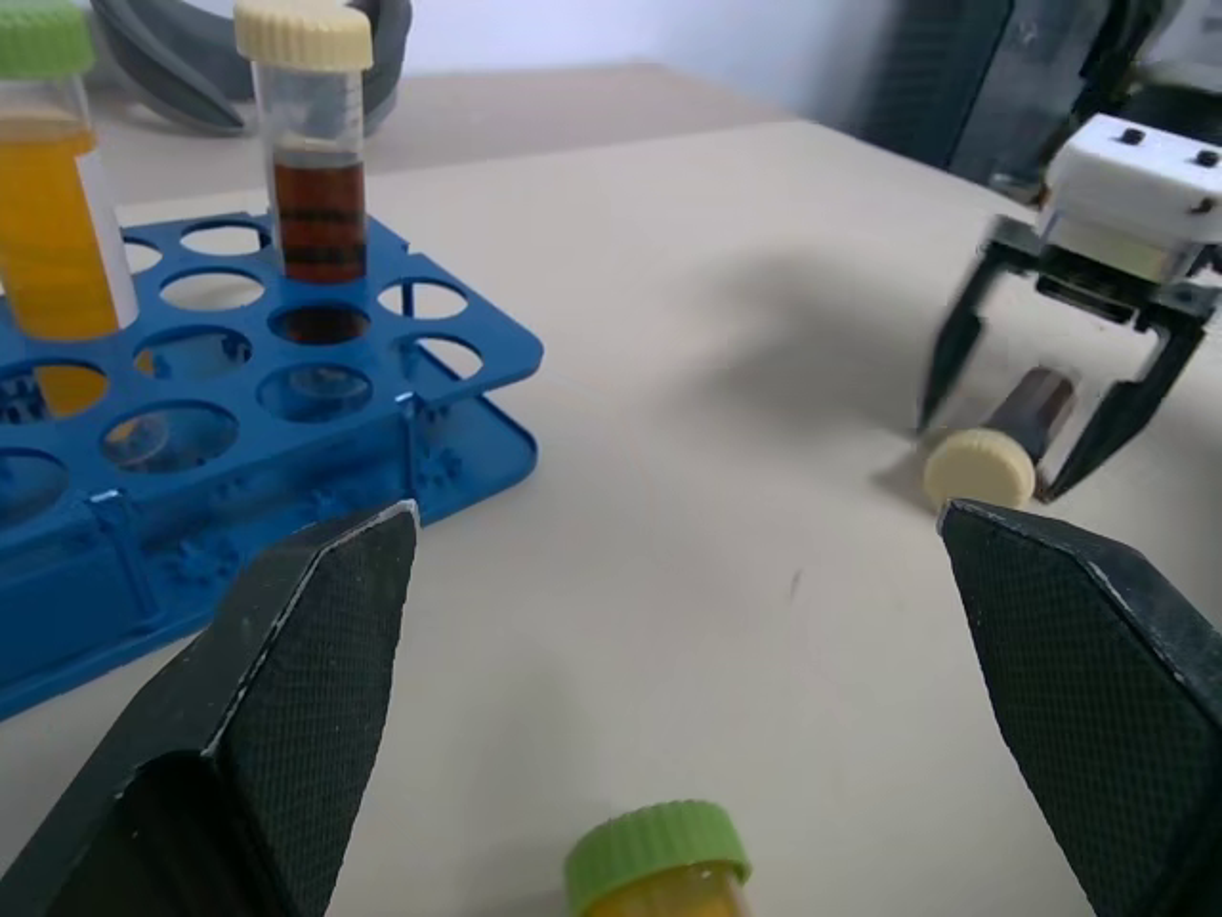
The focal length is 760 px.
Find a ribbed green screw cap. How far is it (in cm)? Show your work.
Position in the image: (659, 839)
Edges: (566, 872), (737, 835)
Size in pixels = √((737 - 566)² + (872 - 835)²) = 175 px
Actual size ≈ 3.2 cm
Distance from the camera = focal length × actual size / size in pixels = 760 × 3.2 / 175 = 13.9 cm
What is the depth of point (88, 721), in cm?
16.0
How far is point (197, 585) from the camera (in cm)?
18.6
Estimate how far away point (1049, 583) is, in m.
0.08
